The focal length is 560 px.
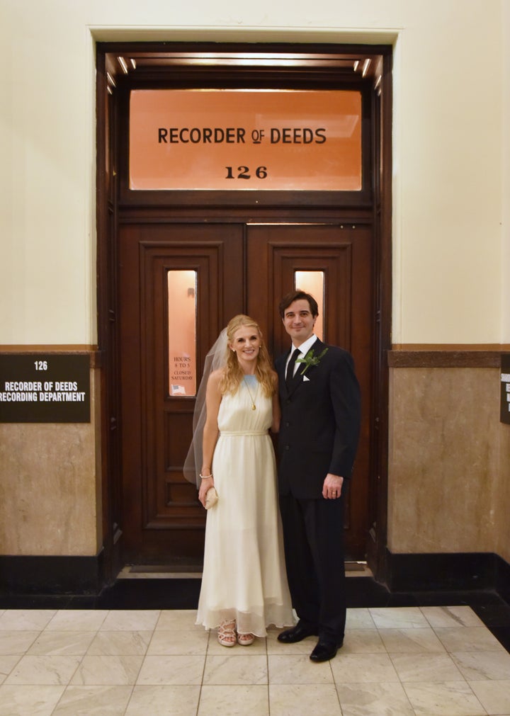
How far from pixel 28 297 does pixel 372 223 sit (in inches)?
93.6

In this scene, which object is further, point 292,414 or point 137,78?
point 137,78

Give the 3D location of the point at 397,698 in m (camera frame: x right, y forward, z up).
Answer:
(0.65, 2.56, -1.54)

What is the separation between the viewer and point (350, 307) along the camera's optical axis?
13.2 feet

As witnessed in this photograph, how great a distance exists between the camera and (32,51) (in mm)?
3541

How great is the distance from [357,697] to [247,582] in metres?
0.74

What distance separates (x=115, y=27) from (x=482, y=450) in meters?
3.56

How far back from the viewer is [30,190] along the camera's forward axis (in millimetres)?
3574

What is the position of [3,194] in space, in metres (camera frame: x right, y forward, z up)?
(-1.60, 3.58, 1.04)

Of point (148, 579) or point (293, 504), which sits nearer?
point (293, 504)

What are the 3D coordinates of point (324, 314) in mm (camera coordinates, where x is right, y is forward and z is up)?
(497, 4023, 308)

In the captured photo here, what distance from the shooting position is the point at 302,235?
4.02 meters

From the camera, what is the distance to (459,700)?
2.54 metres

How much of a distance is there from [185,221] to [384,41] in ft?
5.70

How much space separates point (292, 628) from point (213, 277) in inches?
91.4

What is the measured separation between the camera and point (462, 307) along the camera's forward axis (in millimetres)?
3639

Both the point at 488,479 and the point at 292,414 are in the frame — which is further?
the point at 488,479

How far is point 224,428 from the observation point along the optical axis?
10.2ft

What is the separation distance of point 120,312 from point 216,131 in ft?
4.83

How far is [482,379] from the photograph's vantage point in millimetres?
3670

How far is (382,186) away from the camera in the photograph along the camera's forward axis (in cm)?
378
